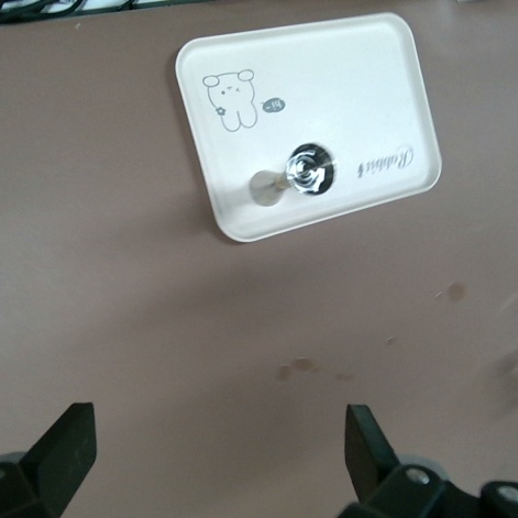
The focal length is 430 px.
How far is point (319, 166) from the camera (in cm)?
37.6
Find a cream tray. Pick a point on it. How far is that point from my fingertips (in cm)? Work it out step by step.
Where the fingertips would meet: at (220, 430), depth ≈ 16.4 cm
Cream tray: at (354, 89), depth ≈ 51.4 cm
Forward = object depth − fingertip depth = 51.4 − 16.4 = 35.0 cm
Right of the fingertips ≈ 14.0 cm
Down from the fingertips ≈ -28.0 cm
Total distance = √(forward² + right² + down²) = √(35.0² + 14.0² + (-28.0)²) = 47.0 cm
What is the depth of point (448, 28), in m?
0.558
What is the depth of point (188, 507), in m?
0.465
